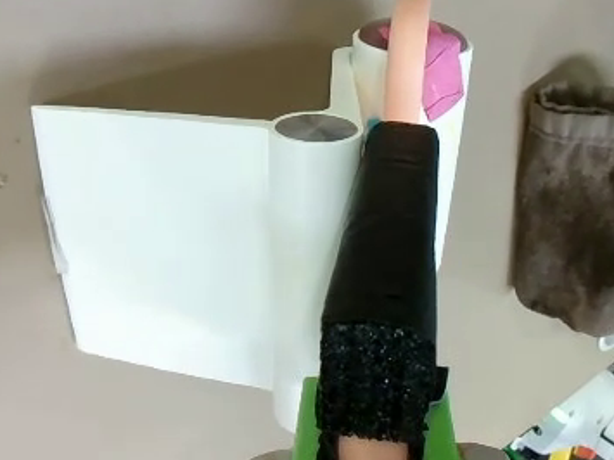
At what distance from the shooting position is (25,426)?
24.5 cm

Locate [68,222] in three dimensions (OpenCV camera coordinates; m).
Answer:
(-0.083, -0.002, 0.209)

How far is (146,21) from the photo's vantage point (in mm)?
200

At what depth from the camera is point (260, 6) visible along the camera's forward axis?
0.223m

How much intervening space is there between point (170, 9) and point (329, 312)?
143 mm

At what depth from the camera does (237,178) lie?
0.607 feet

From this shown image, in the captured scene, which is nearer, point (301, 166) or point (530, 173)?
point (301, 166)

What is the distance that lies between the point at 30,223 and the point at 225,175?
0.079m

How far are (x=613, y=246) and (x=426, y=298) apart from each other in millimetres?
311

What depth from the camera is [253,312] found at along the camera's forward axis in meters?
0.207

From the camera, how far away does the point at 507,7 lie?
30.1cm

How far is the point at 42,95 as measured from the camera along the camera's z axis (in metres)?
0.191

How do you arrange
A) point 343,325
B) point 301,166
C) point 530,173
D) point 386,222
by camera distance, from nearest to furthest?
point 343,325 < point 386,222 < point 301,166 < point 530,173

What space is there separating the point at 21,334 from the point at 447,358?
0.969 ft

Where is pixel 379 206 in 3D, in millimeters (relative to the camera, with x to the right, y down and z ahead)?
(15, -5, 130)

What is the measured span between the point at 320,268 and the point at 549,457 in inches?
37.64

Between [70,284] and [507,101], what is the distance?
0.813 feet

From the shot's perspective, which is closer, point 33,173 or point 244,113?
point 33,173

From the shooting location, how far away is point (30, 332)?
8.98 inches

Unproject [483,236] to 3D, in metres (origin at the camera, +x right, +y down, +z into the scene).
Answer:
(0.110, 0.004, 0.382)

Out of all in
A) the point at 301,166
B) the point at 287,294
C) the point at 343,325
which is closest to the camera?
the point at 343,325

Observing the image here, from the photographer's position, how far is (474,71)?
1.010ft

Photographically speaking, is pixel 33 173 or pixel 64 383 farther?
pixel 64 383
